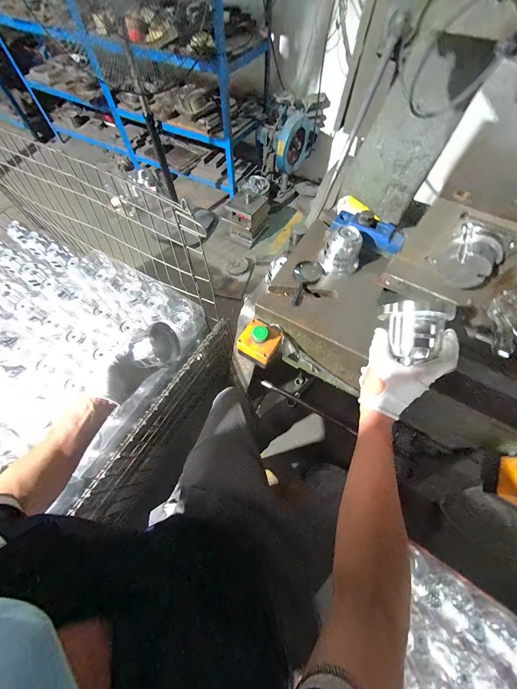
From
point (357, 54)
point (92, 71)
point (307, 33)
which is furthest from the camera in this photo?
point (92, 71)

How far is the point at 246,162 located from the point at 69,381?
1802mm

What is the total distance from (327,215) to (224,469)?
0.71 meters

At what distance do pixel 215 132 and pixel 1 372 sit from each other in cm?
165.5

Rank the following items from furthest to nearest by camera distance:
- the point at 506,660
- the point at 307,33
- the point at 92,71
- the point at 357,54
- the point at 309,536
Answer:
1. the point at 92,71
2. the point at 307,33
3. the point at 506,660
4. the point at 357,54
5. the point at 309,536

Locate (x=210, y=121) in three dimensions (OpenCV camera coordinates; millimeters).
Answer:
(-286, -1318, 1385)

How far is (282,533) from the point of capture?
0.43 m

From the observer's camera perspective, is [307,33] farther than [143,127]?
No

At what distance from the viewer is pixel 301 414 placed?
1.13 metres

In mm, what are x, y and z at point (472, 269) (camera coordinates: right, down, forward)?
(356, -124, 390)

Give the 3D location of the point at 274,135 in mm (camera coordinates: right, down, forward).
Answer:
(96, -1256, 1412)

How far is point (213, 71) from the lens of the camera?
1205 millimetres

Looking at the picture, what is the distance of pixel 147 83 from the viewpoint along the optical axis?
1384 mm

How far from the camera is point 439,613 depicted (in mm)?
588

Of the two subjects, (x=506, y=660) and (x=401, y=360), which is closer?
(x=401, y=360)

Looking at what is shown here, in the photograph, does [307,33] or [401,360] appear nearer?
[401,360]

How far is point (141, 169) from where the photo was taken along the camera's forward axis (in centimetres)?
194.9

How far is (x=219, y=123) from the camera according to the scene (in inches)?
55.42

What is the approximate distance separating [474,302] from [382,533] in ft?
1.36

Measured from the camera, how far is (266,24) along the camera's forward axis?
128.3cm

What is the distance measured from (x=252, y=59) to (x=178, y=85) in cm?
43.3

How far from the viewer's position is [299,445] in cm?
107.1

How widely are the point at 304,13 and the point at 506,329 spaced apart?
5.934ft
